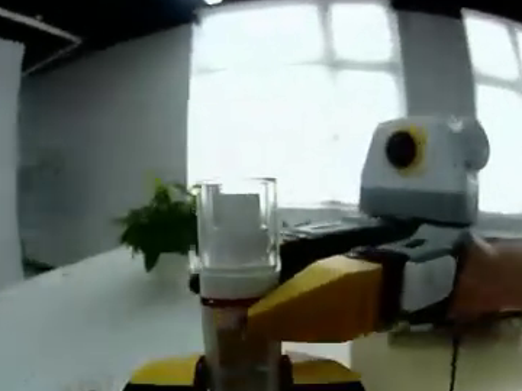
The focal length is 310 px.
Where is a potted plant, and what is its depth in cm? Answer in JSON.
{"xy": [161, 226], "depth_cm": 98.3}
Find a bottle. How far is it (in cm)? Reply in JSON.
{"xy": [238, 219], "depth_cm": 9.3}
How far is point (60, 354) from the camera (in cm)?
58.3
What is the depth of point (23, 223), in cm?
300.9
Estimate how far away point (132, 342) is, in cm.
67.3
